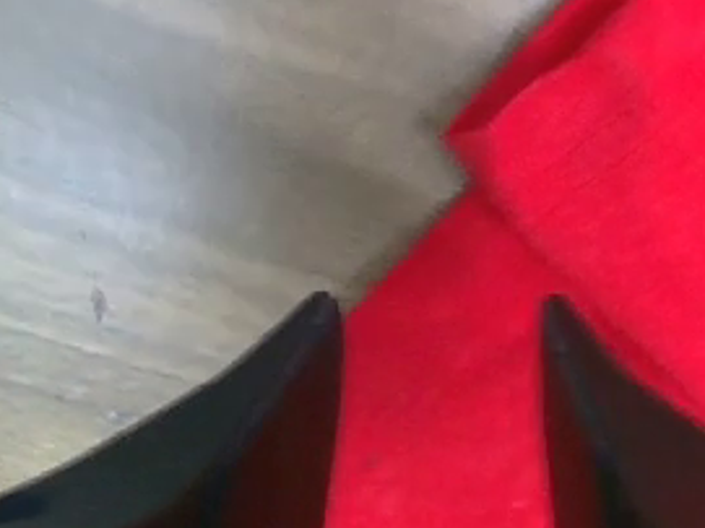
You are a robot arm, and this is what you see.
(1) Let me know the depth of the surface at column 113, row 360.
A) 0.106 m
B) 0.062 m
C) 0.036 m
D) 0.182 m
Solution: D)
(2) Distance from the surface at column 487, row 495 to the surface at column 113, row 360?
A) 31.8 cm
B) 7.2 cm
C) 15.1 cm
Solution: B)
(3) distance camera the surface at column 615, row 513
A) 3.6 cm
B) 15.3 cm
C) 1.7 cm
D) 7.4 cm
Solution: D)
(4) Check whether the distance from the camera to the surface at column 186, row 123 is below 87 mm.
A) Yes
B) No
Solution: B)
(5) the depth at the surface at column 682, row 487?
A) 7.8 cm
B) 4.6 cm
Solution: A)
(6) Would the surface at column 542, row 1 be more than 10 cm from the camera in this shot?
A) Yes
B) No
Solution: A)
